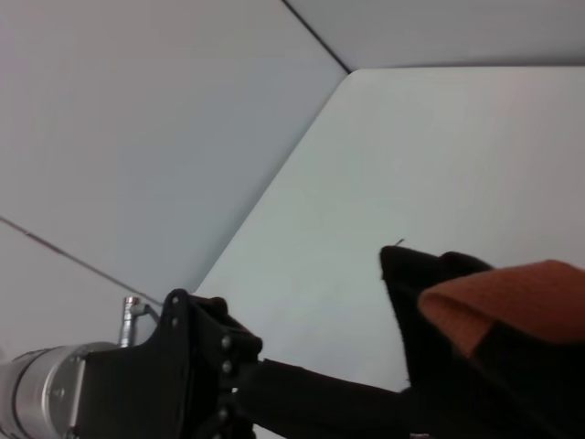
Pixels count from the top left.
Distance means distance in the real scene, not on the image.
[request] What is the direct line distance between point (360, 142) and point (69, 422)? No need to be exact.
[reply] Point (69, 422) lies at a distance from point (360, 142) of about 47cm.
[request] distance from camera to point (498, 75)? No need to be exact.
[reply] From where the picture was taken, point (498, 75) is about 55cm away.
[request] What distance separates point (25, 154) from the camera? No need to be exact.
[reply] The distance from the camera to point (25, 154) comes out to 64cm.
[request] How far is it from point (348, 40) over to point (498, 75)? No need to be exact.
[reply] The actual distance between point (348, 40) and point (498, 75) is close to 25cm.
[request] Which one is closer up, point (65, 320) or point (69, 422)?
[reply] Of point (65, 320) and point (69, 422), the one in front from the camera's view is point (69, 422).
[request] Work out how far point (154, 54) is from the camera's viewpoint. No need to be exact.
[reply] Point (154, 54) has a depth from the camera of 69cm.
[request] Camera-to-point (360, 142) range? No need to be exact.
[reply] Seen from the camera, point (360, 142) lies at a depth of 66cm.
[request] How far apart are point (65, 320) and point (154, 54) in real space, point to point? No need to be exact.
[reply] Point (154, 54) lies at a distance from point (65, 320) of about 35cm.
